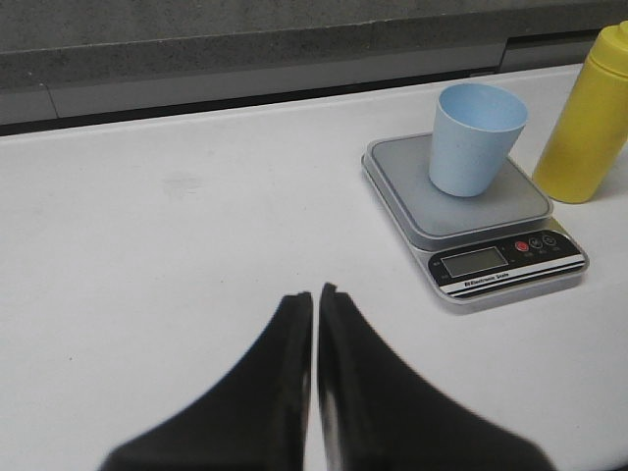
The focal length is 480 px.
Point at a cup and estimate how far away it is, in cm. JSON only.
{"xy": [481, 118], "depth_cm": 44.2}
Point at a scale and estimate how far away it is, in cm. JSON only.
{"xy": [496, 242], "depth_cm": 43.1}
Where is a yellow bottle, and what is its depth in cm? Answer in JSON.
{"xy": [590, 134], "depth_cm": 47.0}
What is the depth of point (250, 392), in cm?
7.5
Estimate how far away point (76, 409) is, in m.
0.33
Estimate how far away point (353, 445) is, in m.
0.07
